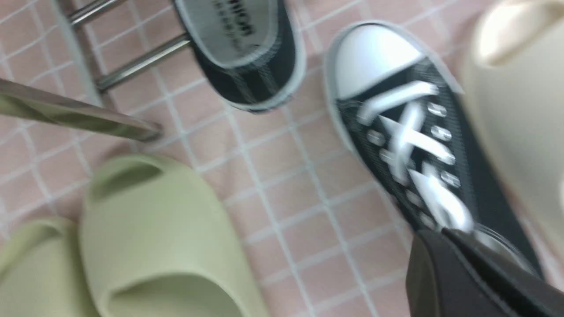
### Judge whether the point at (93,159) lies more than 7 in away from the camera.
Yep.

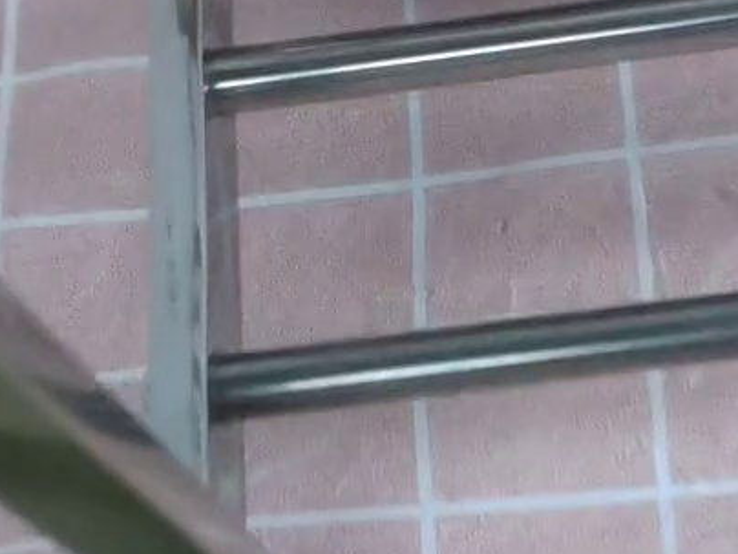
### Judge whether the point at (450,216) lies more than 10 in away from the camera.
Yep.

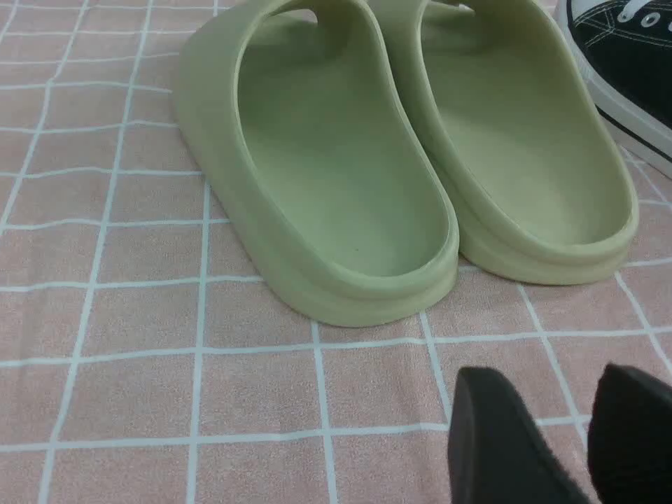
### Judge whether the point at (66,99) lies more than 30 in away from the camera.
Nope.

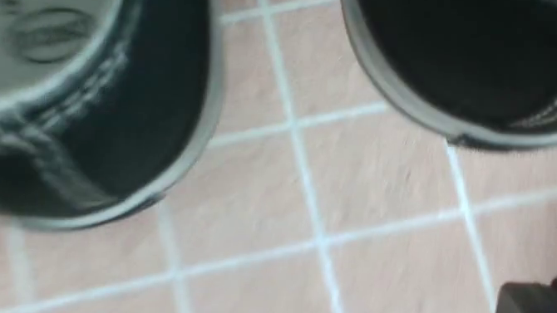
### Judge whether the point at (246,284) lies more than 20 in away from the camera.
Nope.

